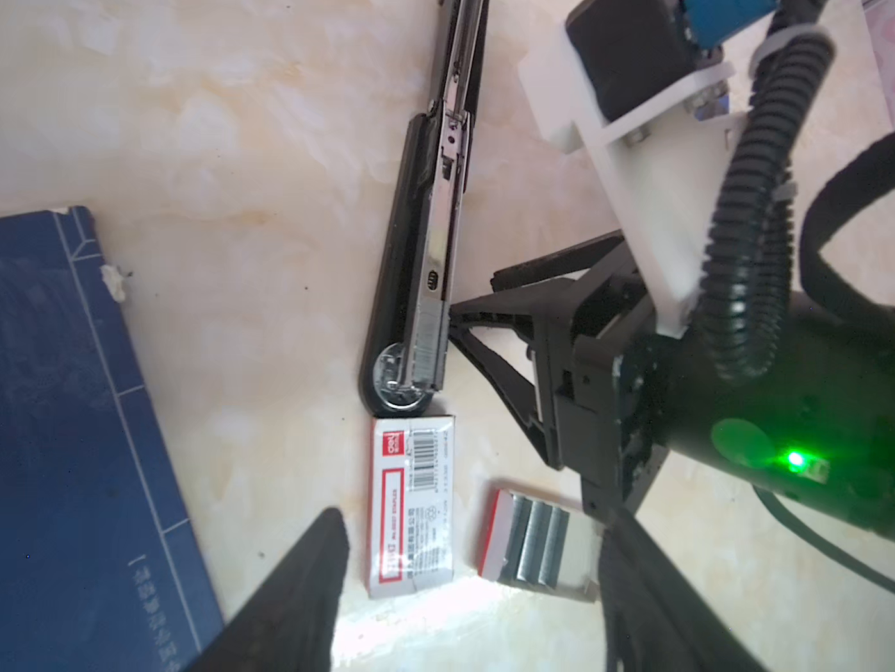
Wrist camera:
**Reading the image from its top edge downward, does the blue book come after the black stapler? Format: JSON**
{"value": "yes"}

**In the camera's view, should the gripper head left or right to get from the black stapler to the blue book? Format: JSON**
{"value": "left"}

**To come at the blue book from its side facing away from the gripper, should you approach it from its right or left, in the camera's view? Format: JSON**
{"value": "left"}

